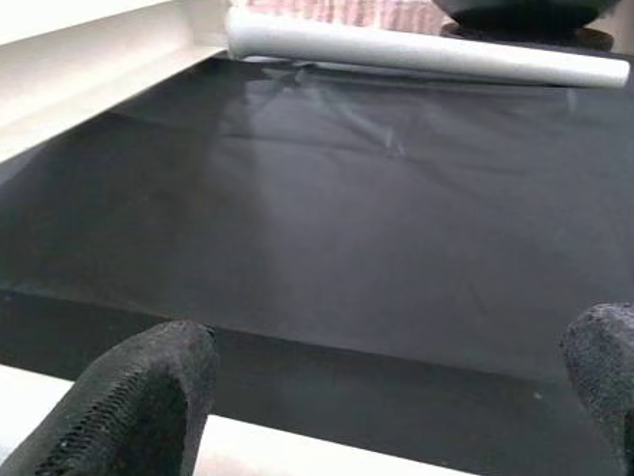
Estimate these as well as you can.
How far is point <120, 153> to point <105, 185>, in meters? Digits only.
0.055
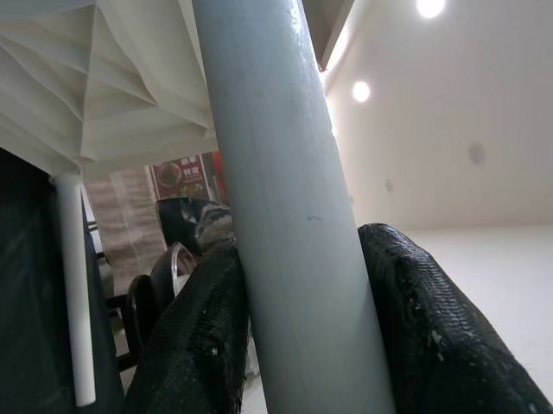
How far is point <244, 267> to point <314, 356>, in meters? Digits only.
0.024
